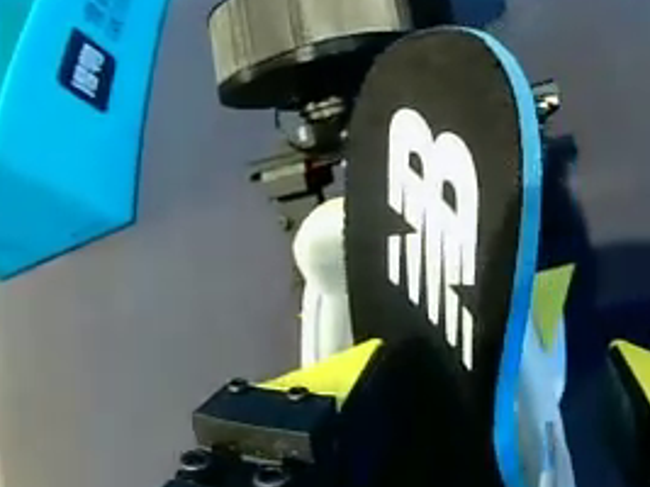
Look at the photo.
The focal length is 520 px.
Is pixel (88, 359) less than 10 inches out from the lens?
no

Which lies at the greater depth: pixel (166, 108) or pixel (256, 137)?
pixel (166, 108)

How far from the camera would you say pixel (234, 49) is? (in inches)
5.4 inches

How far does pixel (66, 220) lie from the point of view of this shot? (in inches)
15.3 inches

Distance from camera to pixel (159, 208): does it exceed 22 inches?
no

